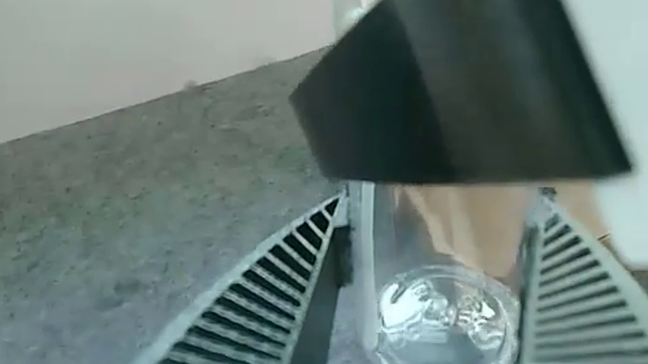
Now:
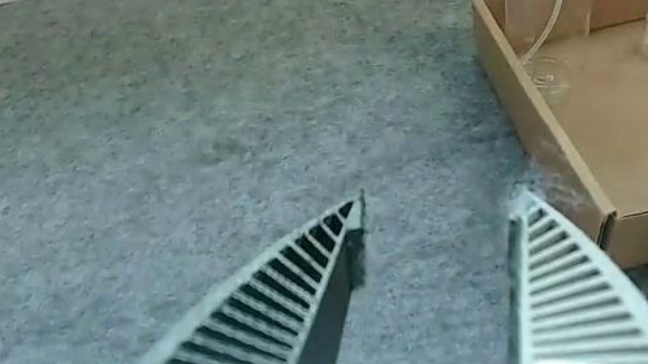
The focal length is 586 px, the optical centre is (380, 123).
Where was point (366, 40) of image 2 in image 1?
[257, 161]
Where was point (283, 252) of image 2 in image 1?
on the gripper
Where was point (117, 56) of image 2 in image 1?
[12, 214]
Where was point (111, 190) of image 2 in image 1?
[12, 352]
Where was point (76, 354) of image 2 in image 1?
out of view
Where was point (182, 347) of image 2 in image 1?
on the gripper
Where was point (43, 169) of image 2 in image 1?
out of view
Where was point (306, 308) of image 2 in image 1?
on the gripper
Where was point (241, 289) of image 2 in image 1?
on the gripper
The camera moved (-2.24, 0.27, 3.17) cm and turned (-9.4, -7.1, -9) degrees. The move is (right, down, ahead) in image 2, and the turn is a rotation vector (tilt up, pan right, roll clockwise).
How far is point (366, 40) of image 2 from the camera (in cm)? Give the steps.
In image 1: (257, 161)
Lens distortion: small
Corrected for the turn = (257, 161) rotated by (9.4, 7.1, 9) degrees = (334, 51)
Shift in x = 334 − 366 = -32 px
Pixels from centre = 334 − 380 = -46 px
Depth = (focal length × move right − pixels from centre × move ahead) ÷ shift = (586 × (-2.24) − (-46) × 3.17) ÷ (-32) = (-1312.64 − (-145.82)) ÷ (-32) = -1166.82 ÷ (-32) = 36.5 cm
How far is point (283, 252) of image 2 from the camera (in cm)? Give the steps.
In image 1: it moves with the camera, so can't triangulate
Estimated depth ≈ 11.3 cm
